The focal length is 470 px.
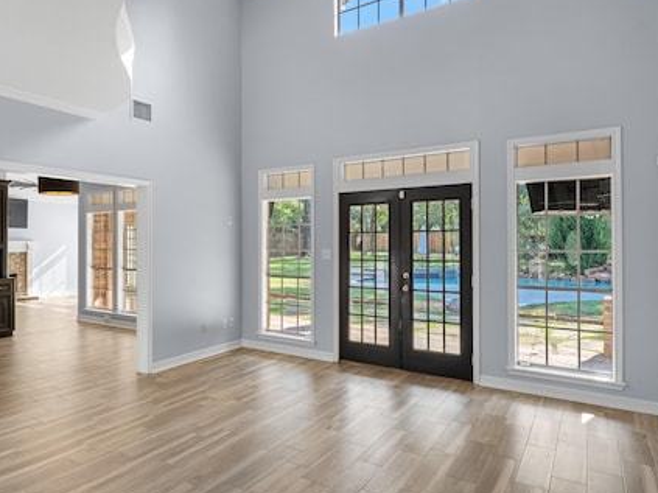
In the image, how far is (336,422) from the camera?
13.0 feet

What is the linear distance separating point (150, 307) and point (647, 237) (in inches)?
197

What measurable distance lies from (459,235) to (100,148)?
3974 millimetres

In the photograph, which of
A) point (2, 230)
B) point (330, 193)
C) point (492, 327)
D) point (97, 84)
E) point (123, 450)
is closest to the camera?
point (123, 450)

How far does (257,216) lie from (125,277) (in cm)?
343

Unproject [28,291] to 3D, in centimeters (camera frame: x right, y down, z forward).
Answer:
(-863, 130, 1289)

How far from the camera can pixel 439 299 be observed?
17.7ft

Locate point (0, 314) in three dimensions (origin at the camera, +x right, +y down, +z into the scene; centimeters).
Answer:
(-512, 107, 697)

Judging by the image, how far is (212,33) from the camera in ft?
20.2

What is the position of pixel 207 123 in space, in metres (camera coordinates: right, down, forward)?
(-1.62, -1.63, 6.10)

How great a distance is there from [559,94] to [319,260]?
3.19 metres

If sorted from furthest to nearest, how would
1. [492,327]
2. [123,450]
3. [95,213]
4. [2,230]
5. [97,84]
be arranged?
[95,213] → [2,230] → [492,327] → [97,84] → [123,450]

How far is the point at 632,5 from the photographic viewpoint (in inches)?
172

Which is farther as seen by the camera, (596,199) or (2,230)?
(2,230)

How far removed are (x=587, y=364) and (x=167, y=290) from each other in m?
4.53

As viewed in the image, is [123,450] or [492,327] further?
[492,327]

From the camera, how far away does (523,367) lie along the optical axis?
4881 mm

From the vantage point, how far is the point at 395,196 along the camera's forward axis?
5.64m

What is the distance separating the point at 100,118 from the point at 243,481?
385cm

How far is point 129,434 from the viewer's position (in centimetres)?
358

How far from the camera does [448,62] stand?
523 centimetres

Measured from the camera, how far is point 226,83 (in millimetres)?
6398

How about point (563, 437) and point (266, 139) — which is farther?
point (266, 139)
